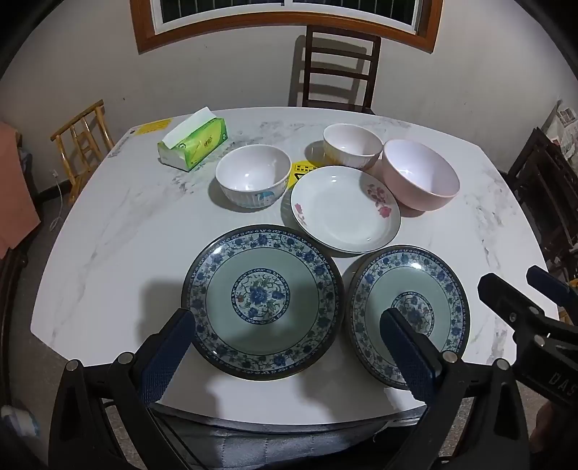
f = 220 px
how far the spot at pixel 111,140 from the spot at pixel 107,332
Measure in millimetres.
1214 millimeters
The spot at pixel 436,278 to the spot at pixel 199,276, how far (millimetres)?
333 millimeters
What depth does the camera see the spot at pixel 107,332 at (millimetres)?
230 millimeters
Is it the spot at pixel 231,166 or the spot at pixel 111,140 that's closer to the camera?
the spot at pixel 231,166
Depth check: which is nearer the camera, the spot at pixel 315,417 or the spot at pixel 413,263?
the spot at pixel 315,417
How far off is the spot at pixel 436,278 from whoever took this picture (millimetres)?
271 millimeters
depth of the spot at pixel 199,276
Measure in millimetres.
271 millimeters
